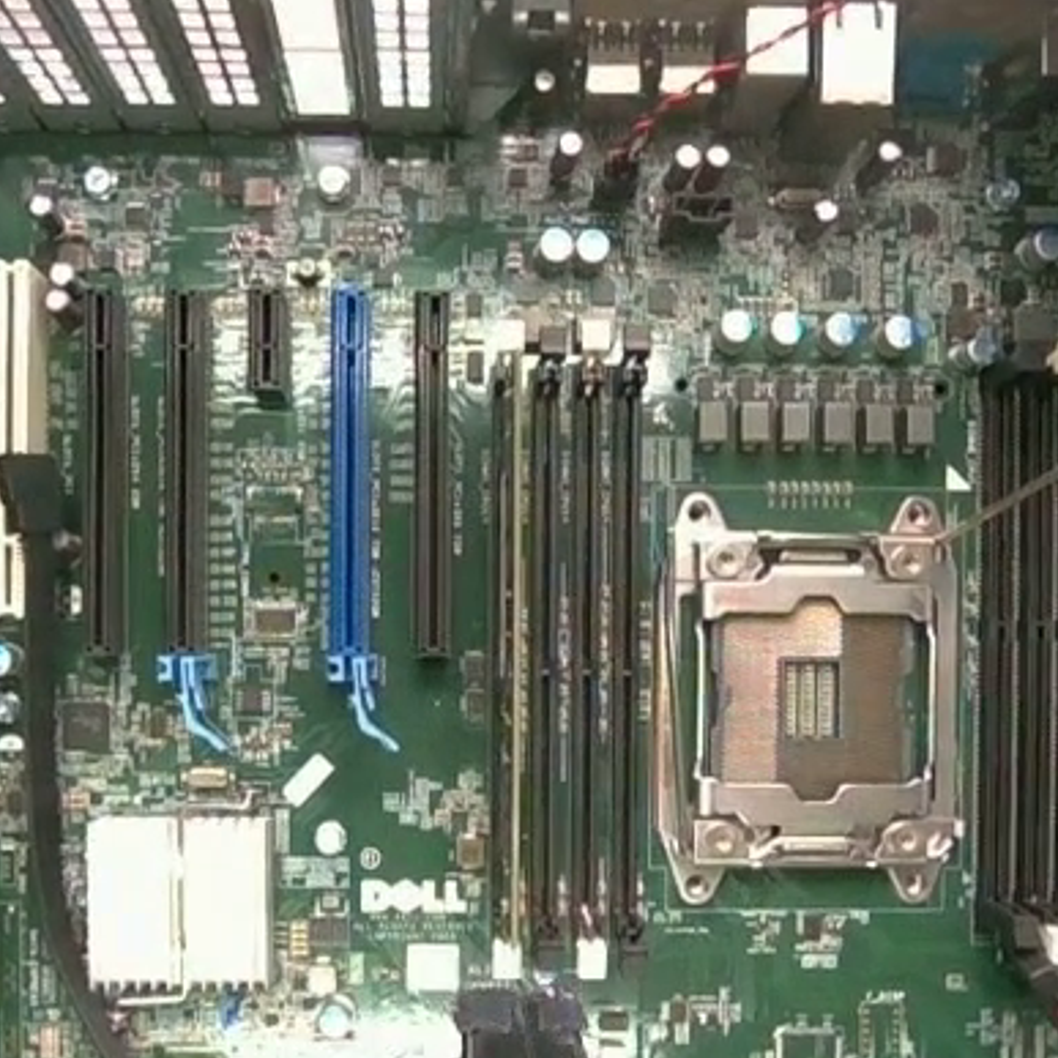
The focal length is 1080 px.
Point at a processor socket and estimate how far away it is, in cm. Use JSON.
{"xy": [807, 693], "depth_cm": 27.4}
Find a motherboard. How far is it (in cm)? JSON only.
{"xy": [545, 624], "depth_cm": 27.3}
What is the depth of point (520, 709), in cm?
27.2
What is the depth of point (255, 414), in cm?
27.4
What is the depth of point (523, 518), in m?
0.272
